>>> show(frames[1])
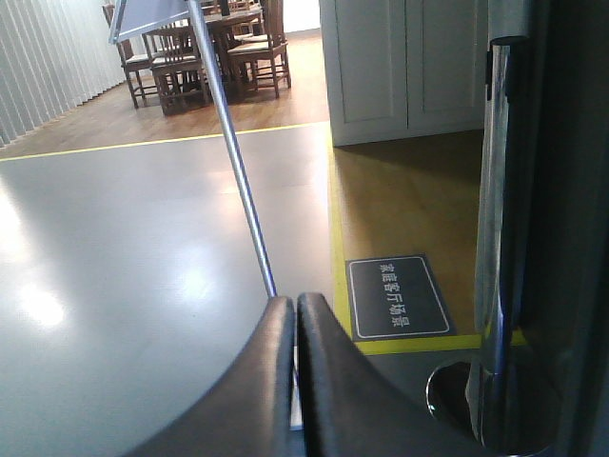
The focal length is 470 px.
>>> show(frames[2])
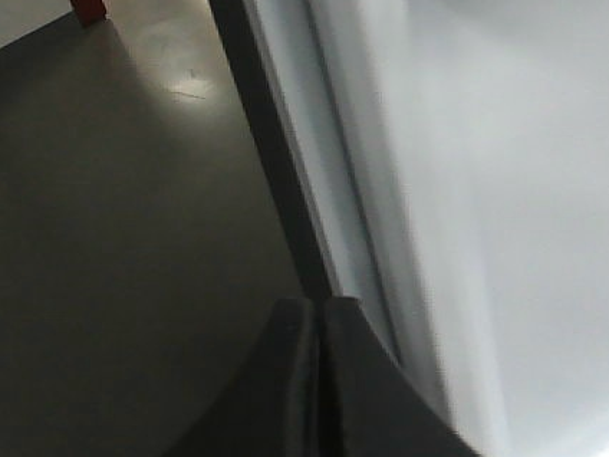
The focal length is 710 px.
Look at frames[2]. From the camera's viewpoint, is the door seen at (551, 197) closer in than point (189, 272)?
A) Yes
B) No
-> A) Yes
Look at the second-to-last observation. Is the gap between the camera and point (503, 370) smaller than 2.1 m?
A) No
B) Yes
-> B) Yes
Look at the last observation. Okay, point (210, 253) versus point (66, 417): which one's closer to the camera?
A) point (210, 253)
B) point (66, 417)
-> B) point (66, 417)
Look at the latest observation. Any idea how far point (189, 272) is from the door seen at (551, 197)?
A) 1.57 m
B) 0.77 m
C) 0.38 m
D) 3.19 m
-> A) 1.57 m
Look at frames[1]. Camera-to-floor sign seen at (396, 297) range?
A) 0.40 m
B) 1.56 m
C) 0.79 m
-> B) 1.56 m
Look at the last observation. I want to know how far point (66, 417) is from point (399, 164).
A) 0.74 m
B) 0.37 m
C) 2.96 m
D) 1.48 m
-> D) 1.48 m
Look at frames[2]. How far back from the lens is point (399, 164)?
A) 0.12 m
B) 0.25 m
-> B) 0.25 m
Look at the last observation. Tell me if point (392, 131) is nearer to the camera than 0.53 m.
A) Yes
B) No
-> A) Yes
